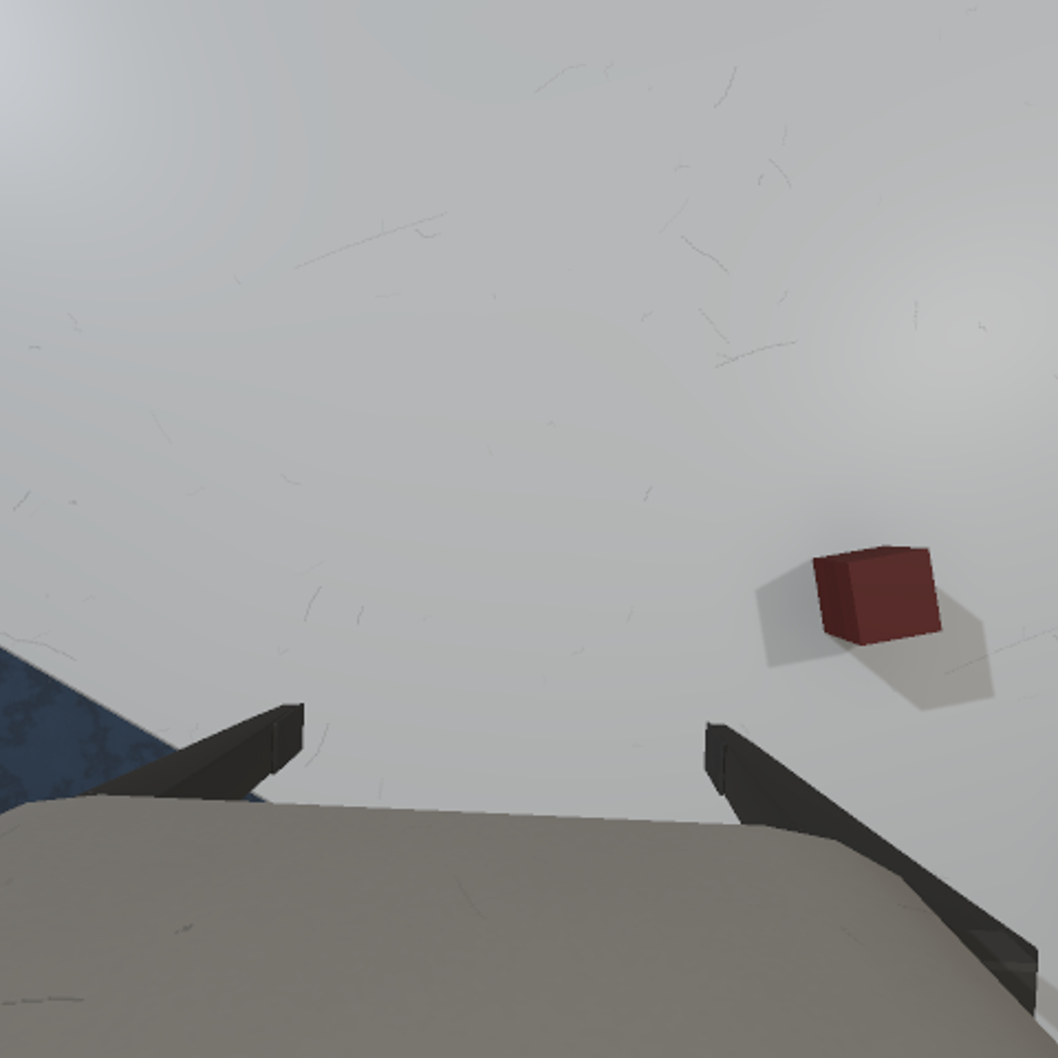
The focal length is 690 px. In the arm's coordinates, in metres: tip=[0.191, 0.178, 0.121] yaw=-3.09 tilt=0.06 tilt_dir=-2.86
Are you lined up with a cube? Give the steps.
Cube: pixel (878, 594)
Where the gripper would land: (512, 642)
Error right in the image ~ 0.132 m
Error up in the image ~ 0.027 m
Image right, in the arm's axes = (cos(yaw), sin(yaw)) = (cos(-3.09), sin(-3.09)) = (-0.999, -0.052)
Image up, in the arm's axes = (-sin(yaw), cos(yaw)) = (0.052, -0.999)
Move = error right * image right + error up * image up = 0.132 * (-0.999, -0.052) + 0.027 * (0.052, -0.999) = (-0.130, -0.034) m
Goal = tip + move = (0.191, 0.178) + (-0.130, -0.034) = (0.061, 0.144) m
Length of the move = sqrt((-0.130)**2 + (-0.034)**2) = 0.134 m
Lined up (within 0.02 m)? 0.134 >= 0.02, so no
